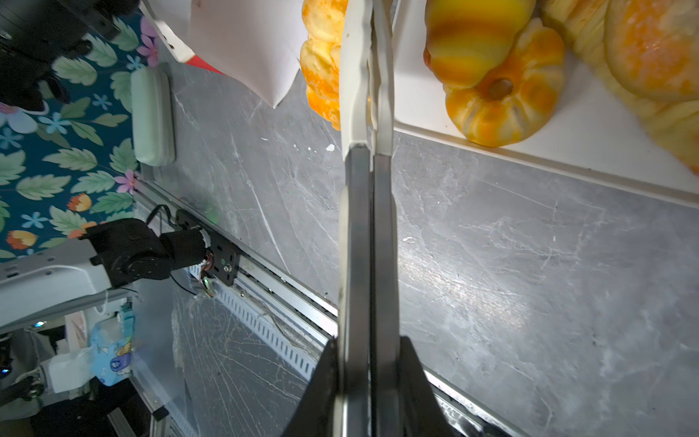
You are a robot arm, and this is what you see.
Input: Given pixel column 153, row 61 and pixel column 270, row 322, return the one closer to the camera.
Output: Pixel column 270, row 322 is in front.
Input: camera distance: pixel column 486, row 272 less than pixel column 427, row 24? Reply YES or NO.
Output: NO.
Input: Along the viewing direction, how far away is pixel column 109, row 218, in cm?
Output: 59.6 centimetres, roughly.
Input: How far do you reckon pixel column 109, row 218 is from pixel column 153, row 61, in cm?
Output: Somewhere around 36.8 centimetres.
